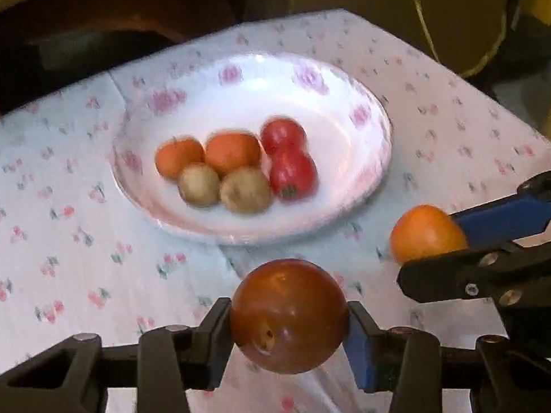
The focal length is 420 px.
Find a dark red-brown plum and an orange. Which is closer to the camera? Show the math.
Dark red-brown plum: at (288, 315), depth ≈ 12.9 cm
Orange: at (426, 235), depth ≈ 16.6 cm
Compare the depths: 12.9 < 16.6
Closer to the camera: dark red-brown plum
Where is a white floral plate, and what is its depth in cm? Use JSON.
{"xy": [359, 114], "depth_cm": 28.8}
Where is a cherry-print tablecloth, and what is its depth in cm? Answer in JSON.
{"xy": [4, 249], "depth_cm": 23.7}
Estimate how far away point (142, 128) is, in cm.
28.1
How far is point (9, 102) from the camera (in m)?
0.366
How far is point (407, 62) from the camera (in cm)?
38.3
